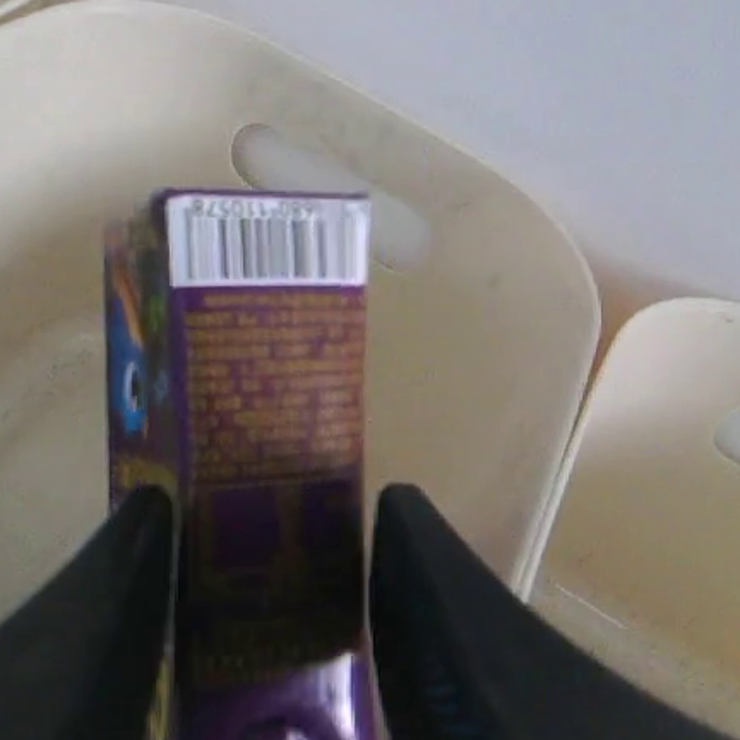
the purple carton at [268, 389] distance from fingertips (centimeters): 2.7
